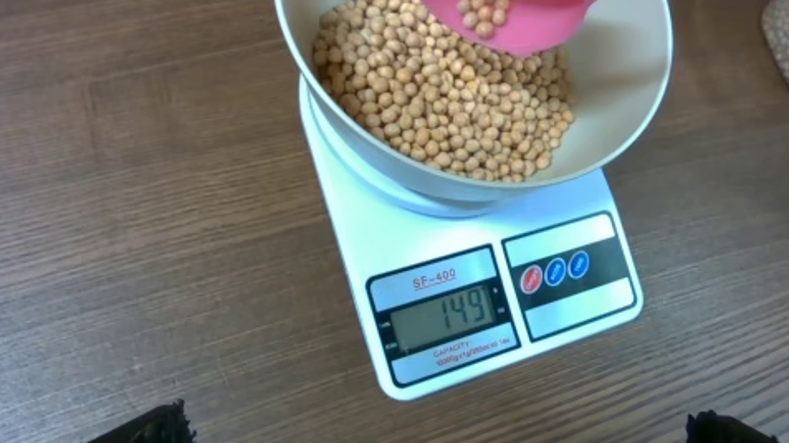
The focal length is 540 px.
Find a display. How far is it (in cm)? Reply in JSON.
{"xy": [457, 313], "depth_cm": 27.0}
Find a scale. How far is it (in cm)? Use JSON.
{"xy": [487, 283], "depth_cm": 27.4}
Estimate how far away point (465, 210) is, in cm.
26.2
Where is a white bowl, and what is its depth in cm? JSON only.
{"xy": [622, 40], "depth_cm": 25.6}
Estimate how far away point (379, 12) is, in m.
0.258
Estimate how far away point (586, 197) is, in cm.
29.4
